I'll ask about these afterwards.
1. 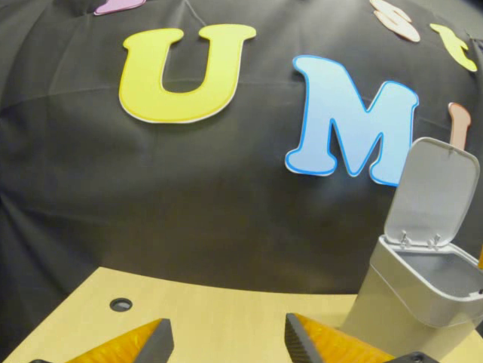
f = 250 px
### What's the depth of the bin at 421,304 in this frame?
19.6 centimetres

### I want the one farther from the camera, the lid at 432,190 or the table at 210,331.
the table

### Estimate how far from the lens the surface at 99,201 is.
55.6 centimetres

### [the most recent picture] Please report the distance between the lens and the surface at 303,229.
55.7 centimetres

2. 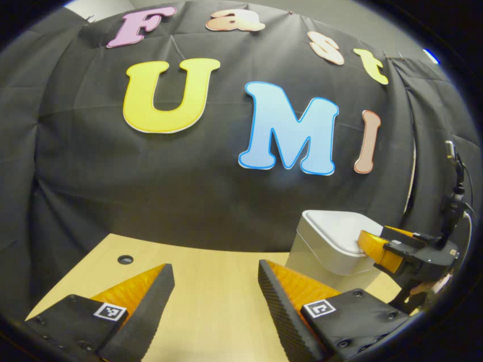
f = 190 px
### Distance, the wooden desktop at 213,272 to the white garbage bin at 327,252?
40.4 centimetres

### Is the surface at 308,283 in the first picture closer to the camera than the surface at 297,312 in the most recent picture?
no

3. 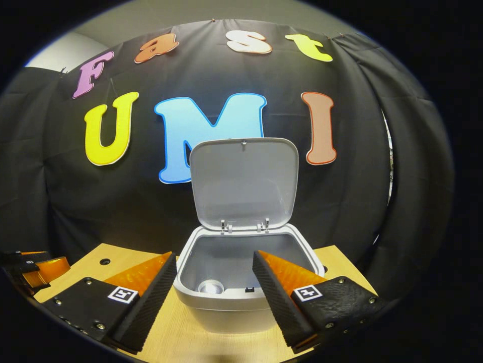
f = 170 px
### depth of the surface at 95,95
36.2 centimetres

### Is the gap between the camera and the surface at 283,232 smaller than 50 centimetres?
yes

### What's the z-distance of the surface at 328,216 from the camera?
54.6 centimetres

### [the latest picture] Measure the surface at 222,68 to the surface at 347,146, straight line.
53.5 centimetres

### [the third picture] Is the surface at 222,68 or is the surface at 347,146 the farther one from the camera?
the surface at 347,146

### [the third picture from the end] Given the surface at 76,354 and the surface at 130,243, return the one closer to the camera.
the surface at 76,354

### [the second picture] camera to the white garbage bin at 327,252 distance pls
28.1 centimetres

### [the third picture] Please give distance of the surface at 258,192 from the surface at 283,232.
10.5 centimetres

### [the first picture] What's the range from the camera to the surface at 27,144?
53.2 centimetres

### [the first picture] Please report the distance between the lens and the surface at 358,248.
56.4 centimetres

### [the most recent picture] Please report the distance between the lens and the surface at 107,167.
41.4 centimetres

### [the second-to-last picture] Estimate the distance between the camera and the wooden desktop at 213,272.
53.3 centimetres

